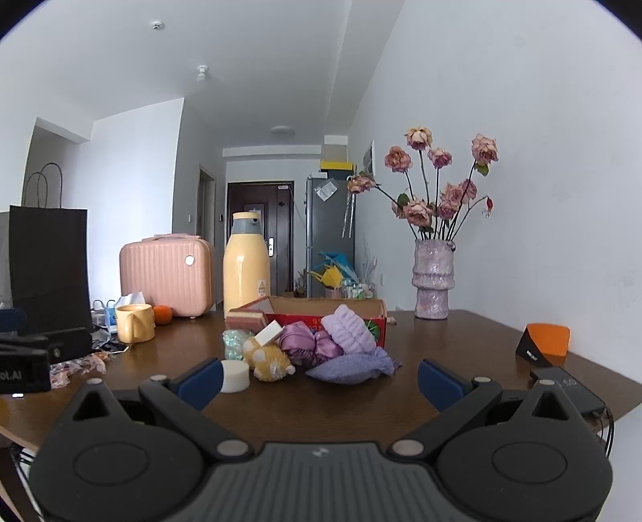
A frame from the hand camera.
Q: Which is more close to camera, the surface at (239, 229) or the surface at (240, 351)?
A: The surface at (240, 351).
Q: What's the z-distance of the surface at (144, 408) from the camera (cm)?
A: Approx. 8.2 cm.
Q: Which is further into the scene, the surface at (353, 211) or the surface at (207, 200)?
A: The surface at (207, 200).
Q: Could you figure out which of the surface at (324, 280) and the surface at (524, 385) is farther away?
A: The surface at (324, 280).
